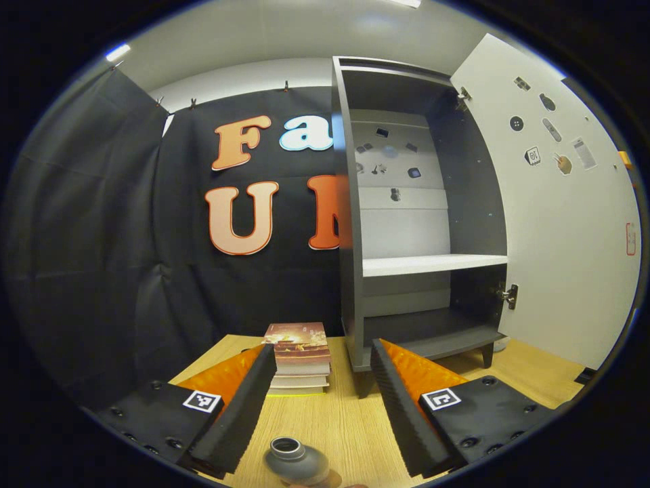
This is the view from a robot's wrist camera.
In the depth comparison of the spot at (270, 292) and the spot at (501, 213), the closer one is the spot at (501, 213).
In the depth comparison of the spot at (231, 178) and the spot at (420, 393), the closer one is the spot at (420, 393).
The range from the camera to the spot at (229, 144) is 78 cm.
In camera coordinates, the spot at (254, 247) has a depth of 76 cm.
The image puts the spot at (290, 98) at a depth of 81 cm.
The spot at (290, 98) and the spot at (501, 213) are 101 cm apart.
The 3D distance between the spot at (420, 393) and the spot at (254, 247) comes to 76 cm.
